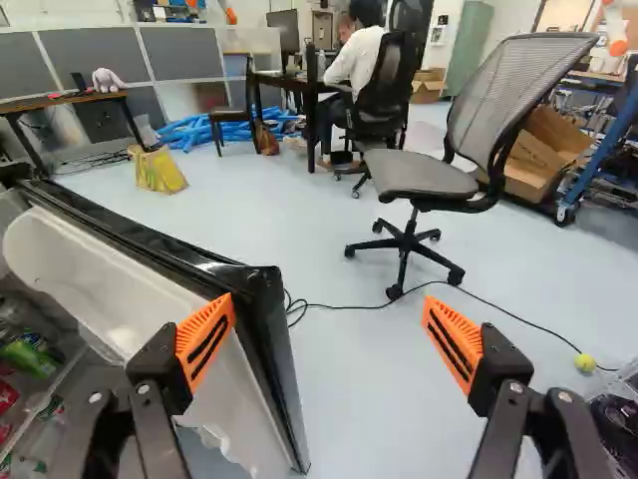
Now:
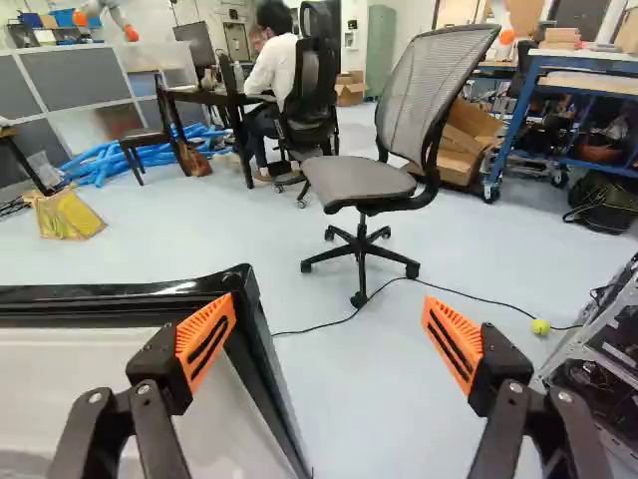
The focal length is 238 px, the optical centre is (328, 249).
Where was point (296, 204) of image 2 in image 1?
[351, 193]
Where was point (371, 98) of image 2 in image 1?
[449, 97]
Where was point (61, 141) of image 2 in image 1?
[161, 108]
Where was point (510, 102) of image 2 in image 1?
[610, 120]
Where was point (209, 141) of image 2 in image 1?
[282, 124]
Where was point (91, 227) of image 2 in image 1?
[176, 184]
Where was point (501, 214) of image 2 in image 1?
[572, 240]
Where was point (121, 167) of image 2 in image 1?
[206, 137]
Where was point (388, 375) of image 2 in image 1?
[408, 366]
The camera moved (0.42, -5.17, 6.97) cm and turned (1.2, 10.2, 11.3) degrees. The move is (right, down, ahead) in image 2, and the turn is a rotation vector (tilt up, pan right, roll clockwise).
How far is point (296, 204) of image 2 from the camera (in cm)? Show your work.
In image 1: (351, 193)
Lens distortion: small
With the camera's turn undone = (351, 193) rotated by (-1.2, -10.2, -11.3) degrees = (298, 199)
Shift in y = 199 - 204 = -5 px, too small to triangulate
Depth by eye: about 200.6 cm
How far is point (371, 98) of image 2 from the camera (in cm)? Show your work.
In image 1: (449, 97)
Lens distortion: small
With the camera's turn undone = (449, 97) rotated by (-1.2, -10.2, -11.3) degrees = (370, 97)
Shift in x = 370 - 371 = -1 px, too small to triangulate
Depth by eye: about 616.8 cm
